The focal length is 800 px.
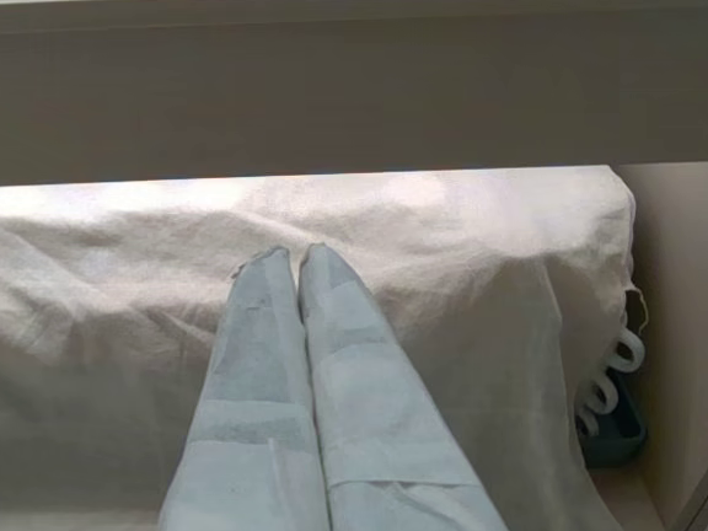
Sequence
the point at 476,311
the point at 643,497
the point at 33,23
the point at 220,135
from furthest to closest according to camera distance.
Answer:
the point at 643,497 > the point at 476,311 > the point at 220,135 > the point at 33,23

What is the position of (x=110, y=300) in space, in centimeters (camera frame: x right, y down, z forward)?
(-21.2, 3.0, 67.0)

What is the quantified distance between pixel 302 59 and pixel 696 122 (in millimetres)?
213

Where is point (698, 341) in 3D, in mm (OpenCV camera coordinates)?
(275, 63, 695)

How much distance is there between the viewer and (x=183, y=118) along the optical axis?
412mm

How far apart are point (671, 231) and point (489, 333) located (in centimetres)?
18.3

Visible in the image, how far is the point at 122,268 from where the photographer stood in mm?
687

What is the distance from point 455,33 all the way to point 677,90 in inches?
4.88

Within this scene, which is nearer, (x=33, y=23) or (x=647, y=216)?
(x=33, y=23)

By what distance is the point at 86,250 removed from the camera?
691mm

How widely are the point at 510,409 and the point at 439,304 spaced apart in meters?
0.11

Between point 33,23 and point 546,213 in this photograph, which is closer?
point 33,23

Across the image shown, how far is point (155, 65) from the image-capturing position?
1.275 feet

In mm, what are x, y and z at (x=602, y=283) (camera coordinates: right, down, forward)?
(205, 16, 710)

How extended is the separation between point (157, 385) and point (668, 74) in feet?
1.49

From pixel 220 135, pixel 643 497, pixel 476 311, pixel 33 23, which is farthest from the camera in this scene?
pixel 643 497

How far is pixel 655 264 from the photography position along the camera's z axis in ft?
2.50

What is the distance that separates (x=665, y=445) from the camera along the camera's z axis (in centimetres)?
75.0

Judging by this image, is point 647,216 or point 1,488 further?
point 647,216

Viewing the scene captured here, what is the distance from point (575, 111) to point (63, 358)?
1.501ft

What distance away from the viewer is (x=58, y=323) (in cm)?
66.2

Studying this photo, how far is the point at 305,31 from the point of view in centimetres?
38.9

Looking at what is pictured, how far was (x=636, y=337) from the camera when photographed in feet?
2.41
